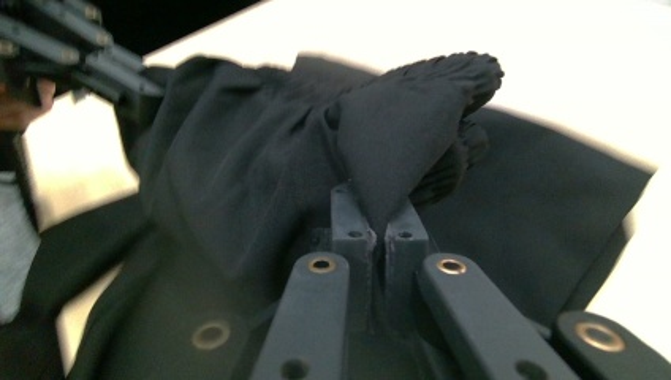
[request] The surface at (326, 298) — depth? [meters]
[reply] Roughly 0.062 meters
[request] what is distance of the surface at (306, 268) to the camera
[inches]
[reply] Roughly 2.8 inches
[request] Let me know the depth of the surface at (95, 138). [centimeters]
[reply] Roughly 37.5 centimeters
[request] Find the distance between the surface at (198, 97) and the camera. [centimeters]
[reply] Roughly 17.0 centimeters
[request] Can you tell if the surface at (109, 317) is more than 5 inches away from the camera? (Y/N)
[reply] Y
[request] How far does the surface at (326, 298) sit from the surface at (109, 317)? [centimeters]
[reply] Roughly 24.4 centimeters
